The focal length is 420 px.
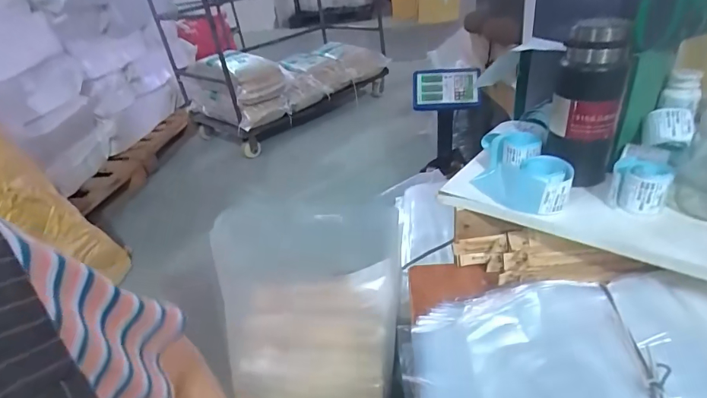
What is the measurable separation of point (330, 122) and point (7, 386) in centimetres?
226.3

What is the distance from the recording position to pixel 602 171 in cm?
57.6

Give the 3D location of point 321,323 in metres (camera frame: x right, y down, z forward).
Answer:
(-0.050, 0.192, 0.651)

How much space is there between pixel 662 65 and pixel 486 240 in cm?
34.3

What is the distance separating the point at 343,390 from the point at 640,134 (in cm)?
56.8

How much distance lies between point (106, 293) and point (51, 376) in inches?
3.03

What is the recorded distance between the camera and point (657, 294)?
488 mm

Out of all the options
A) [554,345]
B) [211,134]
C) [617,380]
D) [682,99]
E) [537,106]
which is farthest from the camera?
[211,134]

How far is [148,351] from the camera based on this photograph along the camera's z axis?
283 mm

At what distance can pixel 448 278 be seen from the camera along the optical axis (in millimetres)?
639

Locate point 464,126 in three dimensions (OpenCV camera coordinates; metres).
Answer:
(0.457, -0.300, 1.743)

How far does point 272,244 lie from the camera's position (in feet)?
2.35

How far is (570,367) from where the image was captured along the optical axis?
1.432 ft

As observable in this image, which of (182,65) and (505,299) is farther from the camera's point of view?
(182,65)

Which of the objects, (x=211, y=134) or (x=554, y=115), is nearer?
(x=554, y=115)

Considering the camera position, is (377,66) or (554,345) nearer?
(554,345)

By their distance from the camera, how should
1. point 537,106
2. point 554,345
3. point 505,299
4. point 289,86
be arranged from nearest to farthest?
point 554,345 < point 505,299 < point 537,106 < point 289,86

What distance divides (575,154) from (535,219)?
0.10m

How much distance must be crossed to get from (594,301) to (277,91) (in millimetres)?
1903

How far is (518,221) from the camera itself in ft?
1.87

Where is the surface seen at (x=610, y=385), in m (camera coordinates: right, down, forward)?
(0.253, 0.183, 0.415)

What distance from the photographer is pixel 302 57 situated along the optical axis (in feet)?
8.22

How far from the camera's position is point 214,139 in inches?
96.57
